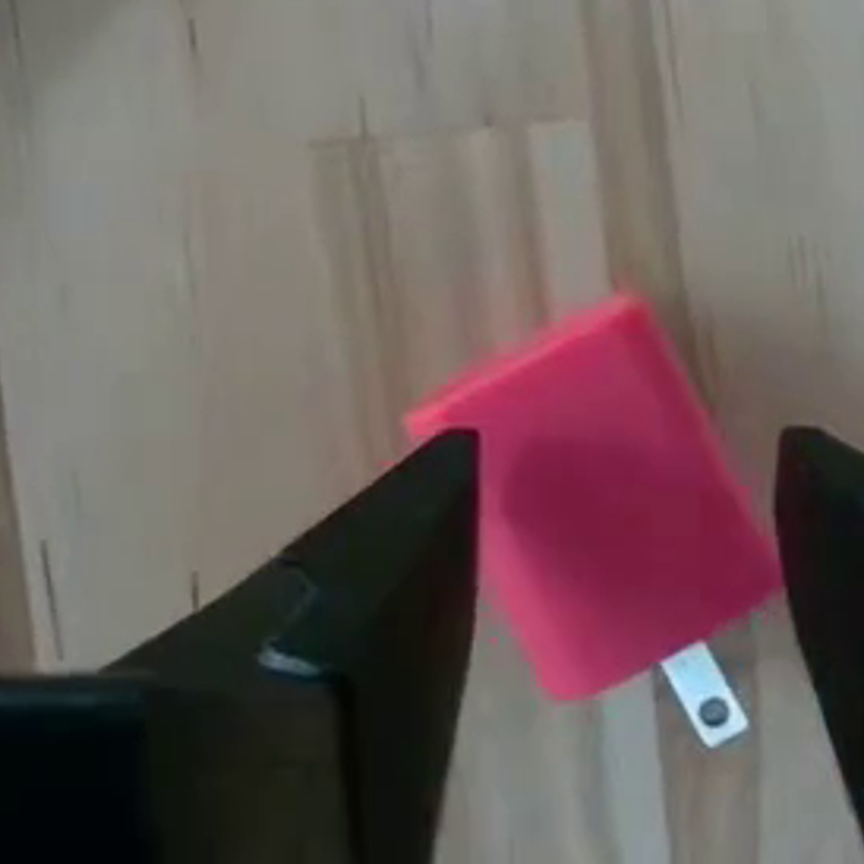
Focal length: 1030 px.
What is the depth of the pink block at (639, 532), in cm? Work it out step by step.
Actual size ≈ 3.1 cm
Edges: (496, 607), (736, 482)
Size in pixels = √((736 - 496)² + (607 - 482)²) = 271 px
Distance from the camera = focal length × actual size / size in pixels = 1030 × 3.1 / 271 = 11.8 cm
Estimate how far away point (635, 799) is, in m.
0.15
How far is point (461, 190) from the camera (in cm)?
14.8
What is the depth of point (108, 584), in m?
0.15
